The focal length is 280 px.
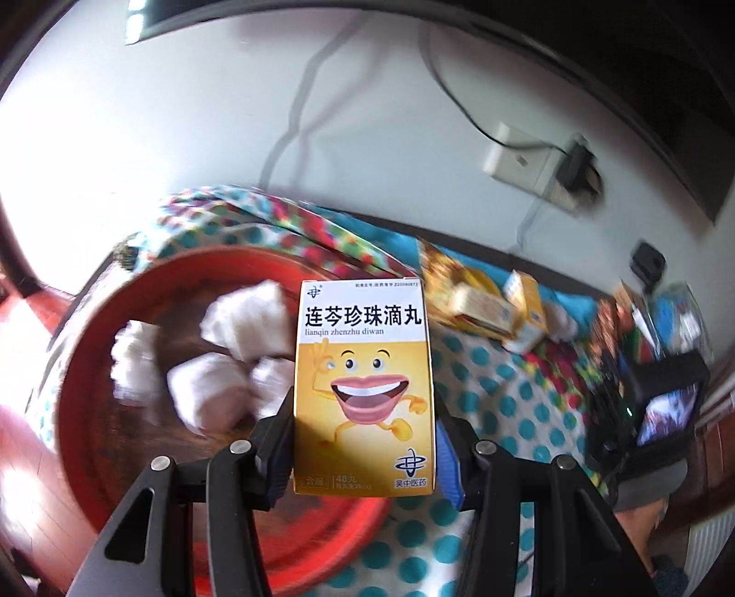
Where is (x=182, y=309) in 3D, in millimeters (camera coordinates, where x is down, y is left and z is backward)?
(-7, 192, -256)

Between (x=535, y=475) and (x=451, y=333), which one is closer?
(x=535, y=475)

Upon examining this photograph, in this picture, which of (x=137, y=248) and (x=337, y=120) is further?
(x=137, y=248)

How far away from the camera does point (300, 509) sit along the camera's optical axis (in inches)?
6.56

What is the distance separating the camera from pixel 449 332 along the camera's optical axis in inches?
11.56

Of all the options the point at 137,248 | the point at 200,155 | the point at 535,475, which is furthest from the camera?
the point at 137,248

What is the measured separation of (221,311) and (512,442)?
28.7 centimetres

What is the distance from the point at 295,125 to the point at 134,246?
1.360 ft

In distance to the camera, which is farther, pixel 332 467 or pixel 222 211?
pixel 222 211

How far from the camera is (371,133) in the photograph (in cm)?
32.2

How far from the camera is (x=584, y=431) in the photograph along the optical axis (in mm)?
231

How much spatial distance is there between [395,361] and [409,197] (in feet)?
1.157

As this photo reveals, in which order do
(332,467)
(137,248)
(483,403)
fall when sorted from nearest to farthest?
(332,467) → (483,403) → (137,248)

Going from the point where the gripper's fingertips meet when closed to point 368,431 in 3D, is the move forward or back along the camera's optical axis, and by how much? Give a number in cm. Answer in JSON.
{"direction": "back", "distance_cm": 3.9}

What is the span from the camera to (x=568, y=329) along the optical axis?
0.293m

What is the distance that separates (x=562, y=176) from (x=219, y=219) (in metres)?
0.465

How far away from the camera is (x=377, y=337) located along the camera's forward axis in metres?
0.103

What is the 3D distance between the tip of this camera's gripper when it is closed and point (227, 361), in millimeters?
124

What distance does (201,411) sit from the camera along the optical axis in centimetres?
16.1

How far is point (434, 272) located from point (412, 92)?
236 mm

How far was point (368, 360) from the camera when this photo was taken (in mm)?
100

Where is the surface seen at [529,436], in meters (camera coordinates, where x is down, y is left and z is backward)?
(0.120, -0.167, -0.228)

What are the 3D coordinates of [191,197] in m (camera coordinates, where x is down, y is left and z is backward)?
(-0.176, 0.255, -0.336)

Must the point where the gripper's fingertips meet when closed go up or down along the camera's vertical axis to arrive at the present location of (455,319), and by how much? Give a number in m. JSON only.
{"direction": "up", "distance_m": 0.031}

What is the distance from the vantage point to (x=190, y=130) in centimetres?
31.7

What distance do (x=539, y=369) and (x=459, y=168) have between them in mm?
286

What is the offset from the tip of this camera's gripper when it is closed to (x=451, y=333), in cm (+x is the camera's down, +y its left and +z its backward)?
(-1.6, -9.6, -16.2)
